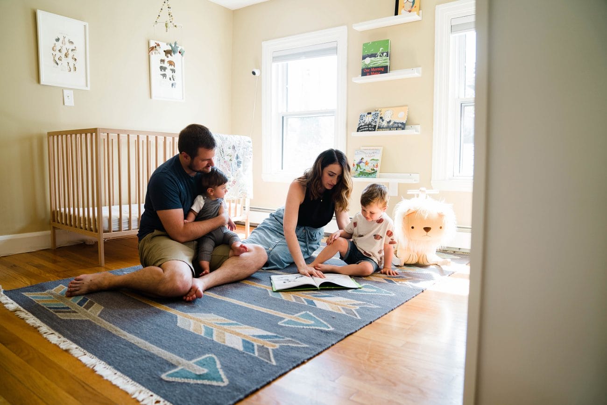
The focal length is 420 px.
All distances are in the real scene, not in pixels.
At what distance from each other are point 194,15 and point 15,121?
1.90m

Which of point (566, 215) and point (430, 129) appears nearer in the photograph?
point (566, 215)

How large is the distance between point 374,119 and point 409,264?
4.27ft

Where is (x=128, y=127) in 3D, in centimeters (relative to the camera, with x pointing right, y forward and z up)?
(-143, 347, 61)

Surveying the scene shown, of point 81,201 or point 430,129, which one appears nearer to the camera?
point 81,201

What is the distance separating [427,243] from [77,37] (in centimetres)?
281

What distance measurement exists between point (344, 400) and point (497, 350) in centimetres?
44

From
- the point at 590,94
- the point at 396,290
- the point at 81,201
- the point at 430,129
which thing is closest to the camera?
the point at 590,94

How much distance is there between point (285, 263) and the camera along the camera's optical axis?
7.91ft

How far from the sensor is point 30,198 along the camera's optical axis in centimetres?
290

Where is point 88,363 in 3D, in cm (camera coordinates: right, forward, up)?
(-62, 123, -47)

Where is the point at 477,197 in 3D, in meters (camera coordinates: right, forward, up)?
(0.32, 0.77, 0.01)

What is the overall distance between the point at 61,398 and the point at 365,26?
314cm

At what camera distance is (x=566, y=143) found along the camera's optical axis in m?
0.72

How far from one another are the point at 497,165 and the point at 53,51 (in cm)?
314

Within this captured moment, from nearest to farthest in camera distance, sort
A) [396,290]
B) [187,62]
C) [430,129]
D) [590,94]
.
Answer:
[590,94]
[396,290]
[430,129]
[187,62]

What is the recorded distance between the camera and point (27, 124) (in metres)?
2.83

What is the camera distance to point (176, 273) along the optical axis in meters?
1.76

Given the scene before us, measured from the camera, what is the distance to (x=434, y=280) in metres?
2.25

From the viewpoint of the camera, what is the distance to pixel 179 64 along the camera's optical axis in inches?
150

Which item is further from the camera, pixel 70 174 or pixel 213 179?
pixel 70 174

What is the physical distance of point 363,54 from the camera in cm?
338

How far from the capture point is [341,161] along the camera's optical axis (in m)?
2.15
